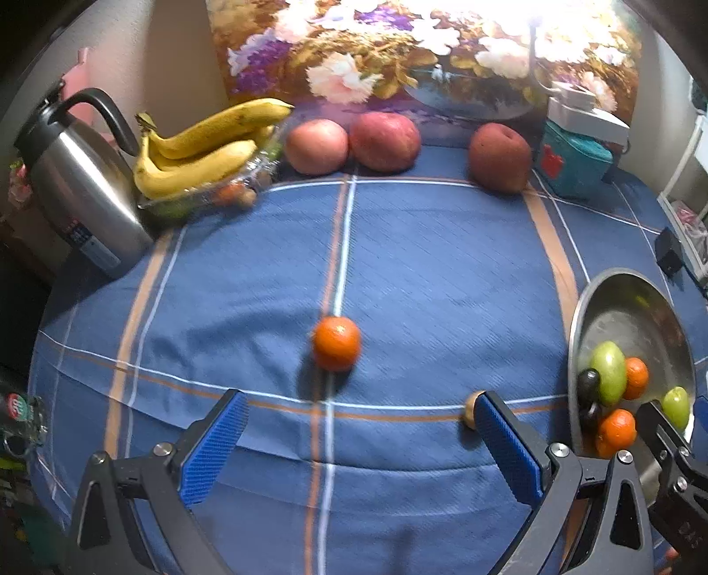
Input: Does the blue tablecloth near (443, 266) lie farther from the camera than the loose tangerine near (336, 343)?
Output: Yes.
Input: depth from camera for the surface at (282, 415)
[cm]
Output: 17.7 cm.
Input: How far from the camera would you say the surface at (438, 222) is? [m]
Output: 0.236 m.
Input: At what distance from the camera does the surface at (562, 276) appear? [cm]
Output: 19.8 cm.
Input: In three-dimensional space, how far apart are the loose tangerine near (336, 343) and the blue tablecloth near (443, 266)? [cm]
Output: 11.3 cm.
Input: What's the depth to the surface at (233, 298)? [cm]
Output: 22.2 cm.
